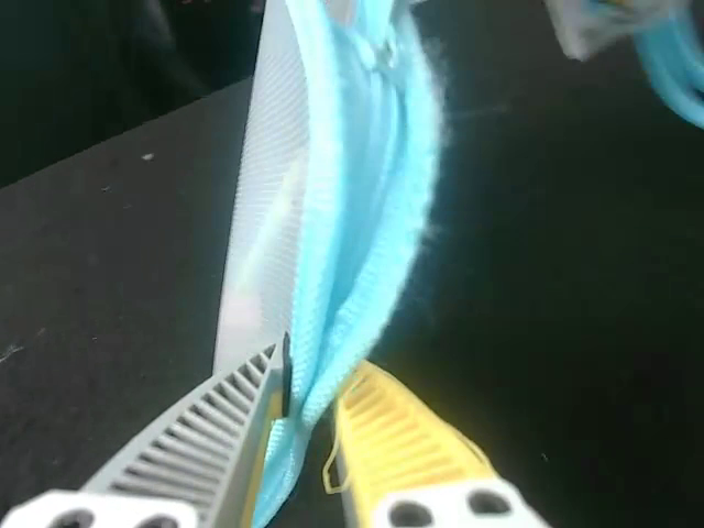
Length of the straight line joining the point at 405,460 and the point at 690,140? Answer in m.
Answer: My estimate is 0.311 metres.
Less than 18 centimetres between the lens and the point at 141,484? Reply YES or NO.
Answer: YES.
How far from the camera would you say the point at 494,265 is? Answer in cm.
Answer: 28.4 centimetres.
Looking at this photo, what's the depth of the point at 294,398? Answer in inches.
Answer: It's 4.8 inches away.
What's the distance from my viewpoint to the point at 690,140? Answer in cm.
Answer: 30.1 centimetres.
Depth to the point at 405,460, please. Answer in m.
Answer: It's roughly 0.087 metres from the lens.
